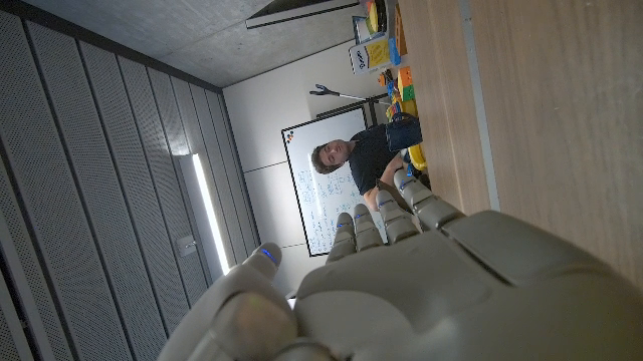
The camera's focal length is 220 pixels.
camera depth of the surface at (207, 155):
2.01 metres
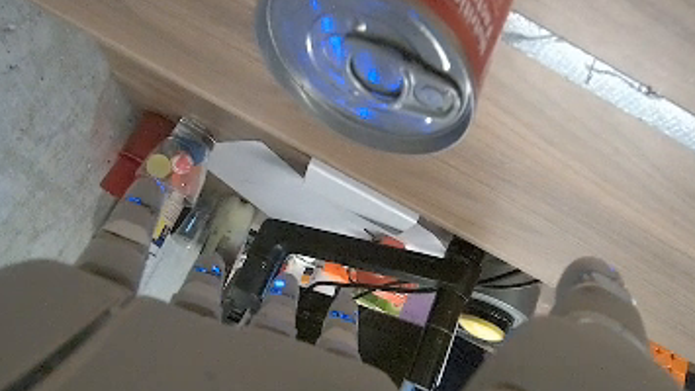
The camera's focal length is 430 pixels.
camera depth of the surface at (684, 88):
0.21 metres
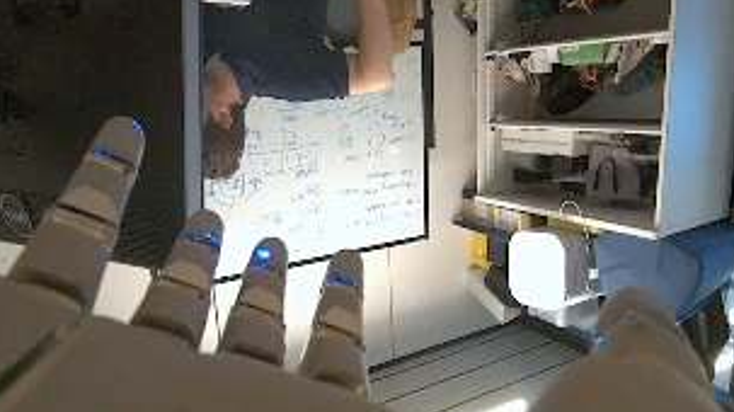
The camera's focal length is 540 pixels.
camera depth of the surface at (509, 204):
2.41 metres
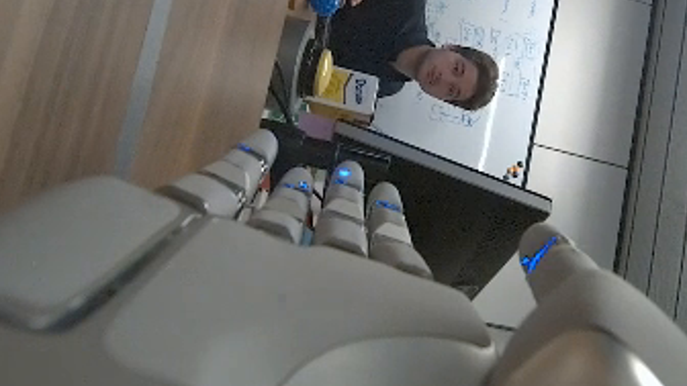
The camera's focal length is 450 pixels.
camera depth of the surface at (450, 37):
1.91 metres
